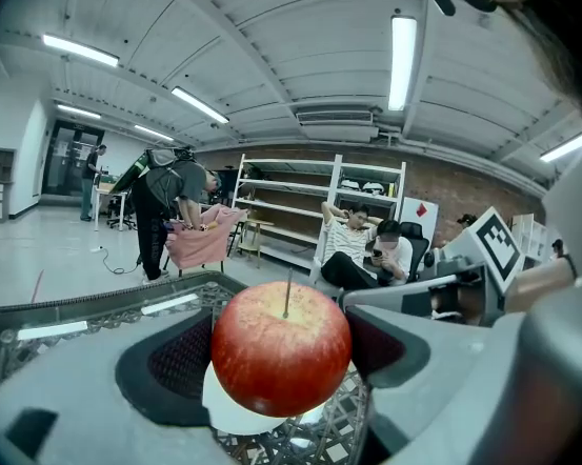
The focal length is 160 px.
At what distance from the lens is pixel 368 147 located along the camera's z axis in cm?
279.7

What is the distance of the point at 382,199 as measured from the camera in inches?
83.93

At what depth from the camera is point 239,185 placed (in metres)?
3.280

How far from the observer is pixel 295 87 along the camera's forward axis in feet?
6.659

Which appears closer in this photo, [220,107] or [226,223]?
[226,223]

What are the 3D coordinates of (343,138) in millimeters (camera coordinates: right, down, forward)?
(1039, -1827, 2760)

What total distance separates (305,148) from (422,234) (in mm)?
2818

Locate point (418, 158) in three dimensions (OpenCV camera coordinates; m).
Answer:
(2.441, -1.400, 2.430)

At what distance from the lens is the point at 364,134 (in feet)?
7.956

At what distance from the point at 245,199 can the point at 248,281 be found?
1.898m

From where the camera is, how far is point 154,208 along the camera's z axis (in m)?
1.005

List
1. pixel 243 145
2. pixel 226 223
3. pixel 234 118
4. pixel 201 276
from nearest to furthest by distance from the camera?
pixel 201 276 < pixel 226 223 < pixel 234 118 < pixel 243 145

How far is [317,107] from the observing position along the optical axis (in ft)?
7.754

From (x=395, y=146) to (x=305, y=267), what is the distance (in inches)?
109.39

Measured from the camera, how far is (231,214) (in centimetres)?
169.3

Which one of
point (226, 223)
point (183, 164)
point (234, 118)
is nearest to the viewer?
point (183, 164)

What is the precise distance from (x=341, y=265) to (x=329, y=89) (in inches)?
102.02

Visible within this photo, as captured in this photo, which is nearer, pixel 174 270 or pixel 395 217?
pixel 174 270

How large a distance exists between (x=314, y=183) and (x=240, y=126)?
2527mm

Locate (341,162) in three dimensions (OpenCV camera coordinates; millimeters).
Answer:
(828, -1135, 2410)

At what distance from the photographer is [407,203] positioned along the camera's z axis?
6.620ft

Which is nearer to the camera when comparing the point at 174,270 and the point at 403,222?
the point at 174,270

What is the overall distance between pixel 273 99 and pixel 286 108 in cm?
36.9
